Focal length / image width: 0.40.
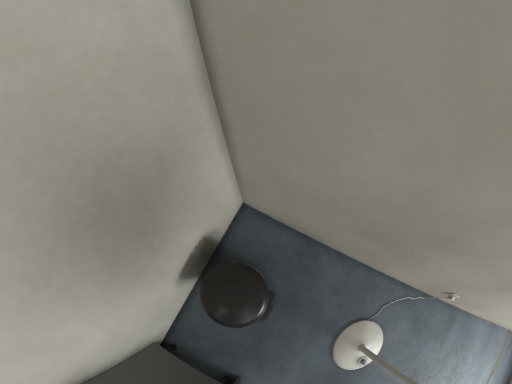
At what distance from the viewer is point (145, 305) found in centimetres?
54.0

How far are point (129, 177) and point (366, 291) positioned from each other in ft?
3.976

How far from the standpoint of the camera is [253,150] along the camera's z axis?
21.63 inches

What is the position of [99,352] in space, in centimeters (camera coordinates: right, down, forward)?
(-45.3, 46.4, 33.9)

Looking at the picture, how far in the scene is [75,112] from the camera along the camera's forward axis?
159mm

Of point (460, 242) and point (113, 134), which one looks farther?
point (460, 242)

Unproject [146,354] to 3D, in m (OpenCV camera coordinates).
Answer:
(-0.485, 0.720, 0.618)

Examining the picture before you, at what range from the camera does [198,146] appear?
0.464 meters

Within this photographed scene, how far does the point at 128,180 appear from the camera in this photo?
300 millimetres

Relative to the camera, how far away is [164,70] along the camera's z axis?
255 millimetres

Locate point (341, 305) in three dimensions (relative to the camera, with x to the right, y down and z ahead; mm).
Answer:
(465, 618, 937)

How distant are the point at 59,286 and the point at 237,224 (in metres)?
0.936

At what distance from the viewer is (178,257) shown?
25.50 inches

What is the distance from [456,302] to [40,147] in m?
1.846

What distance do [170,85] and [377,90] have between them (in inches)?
12.16

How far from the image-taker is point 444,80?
0.452ft

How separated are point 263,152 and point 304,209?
318 millimetres

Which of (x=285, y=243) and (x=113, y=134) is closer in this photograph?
(x=113, y=134)

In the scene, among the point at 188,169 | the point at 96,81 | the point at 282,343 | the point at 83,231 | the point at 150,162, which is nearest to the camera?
the point at 96,81

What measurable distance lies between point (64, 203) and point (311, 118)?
0.405m

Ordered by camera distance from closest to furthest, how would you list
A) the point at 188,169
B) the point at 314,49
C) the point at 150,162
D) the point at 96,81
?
the point at 96,81
the point at 314,49
the point at 150,162
the point at 188,169

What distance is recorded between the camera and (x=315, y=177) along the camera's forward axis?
0.504 metres

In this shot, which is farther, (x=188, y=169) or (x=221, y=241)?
(x=221, y=241)
